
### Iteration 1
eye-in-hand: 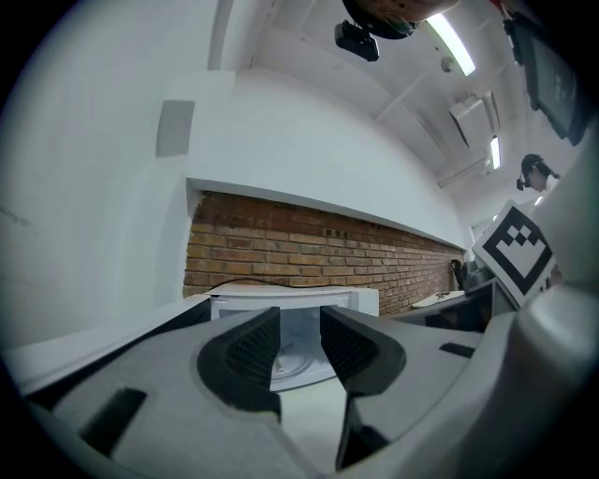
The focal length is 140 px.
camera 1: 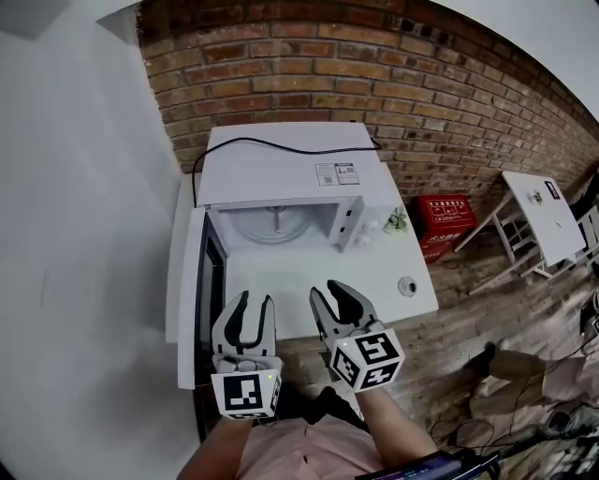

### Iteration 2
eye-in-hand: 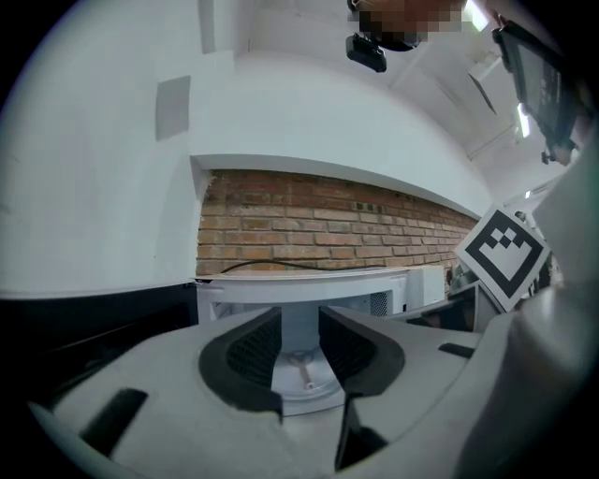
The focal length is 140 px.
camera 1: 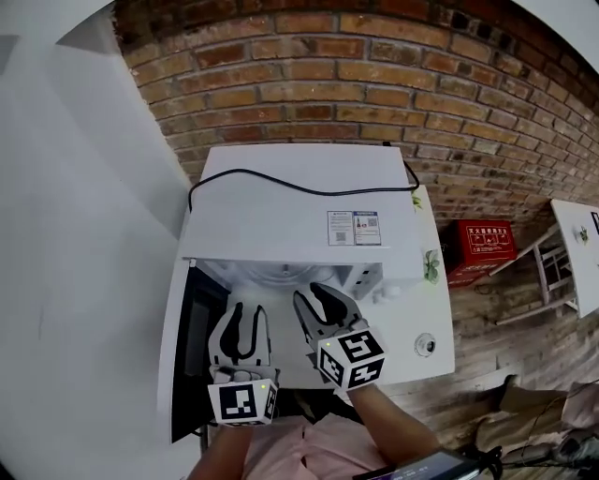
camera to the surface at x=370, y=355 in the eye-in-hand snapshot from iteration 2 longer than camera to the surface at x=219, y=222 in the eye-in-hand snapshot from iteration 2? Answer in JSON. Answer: {"value": false}
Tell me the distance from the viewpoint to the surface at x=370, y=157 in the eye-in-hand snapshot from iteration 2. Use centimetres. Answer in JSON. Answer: {"value_cm": 56.0}
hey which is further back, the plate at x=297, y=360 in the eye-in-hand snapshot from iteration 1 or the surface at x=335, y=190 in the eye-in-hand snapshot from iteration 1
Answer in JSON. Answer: {"value": "surface at x=335, y=190 in the eye-in-hand snapshot from iteration 1"}
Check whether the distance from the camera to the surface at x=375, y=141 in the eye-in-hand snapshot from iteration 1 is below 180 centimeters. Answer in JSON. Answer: {"value": true}
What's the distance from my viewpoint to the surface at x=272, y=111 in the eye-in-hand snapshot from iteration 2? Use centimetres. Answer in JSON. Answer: {"value_cm": 49.3}
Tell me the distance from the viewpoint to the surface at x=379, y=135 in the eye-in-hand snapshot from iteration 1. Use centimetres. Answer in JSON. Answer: {"value_cm": 129.1}
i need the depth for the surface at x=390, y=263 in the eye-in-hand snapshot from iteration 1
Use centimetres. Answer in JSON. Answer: {"value_cm": 101.2}
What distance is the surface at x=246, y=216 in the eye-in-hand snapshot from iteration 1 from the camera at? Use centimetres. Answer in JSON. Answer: {"value_cm": 67.6}
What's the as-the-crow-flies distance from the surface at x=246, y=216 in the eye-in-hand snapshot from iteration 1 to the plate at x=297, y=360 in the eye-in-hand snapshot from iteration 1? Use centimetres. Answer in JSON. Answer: {"value_cm": 63.3}
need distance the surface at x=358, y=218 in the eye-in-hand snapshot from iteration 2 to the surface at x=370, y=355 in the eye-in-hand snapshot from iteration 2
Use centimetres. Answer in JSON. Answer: {"value_cm": 68.0}
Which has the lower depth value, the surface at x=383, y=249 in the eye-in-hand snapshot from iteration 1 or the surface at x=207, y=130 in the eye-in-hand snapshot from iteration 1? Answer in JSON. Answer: {"value": "surface at x=207, y=130 in the eye-in-hand snapshot from iteration 1"}
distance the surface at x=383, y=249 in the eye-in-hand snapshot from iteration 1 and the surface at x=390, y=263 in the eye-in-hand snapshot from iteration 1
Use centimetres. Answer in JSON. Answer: {"value_cm": 13.7}
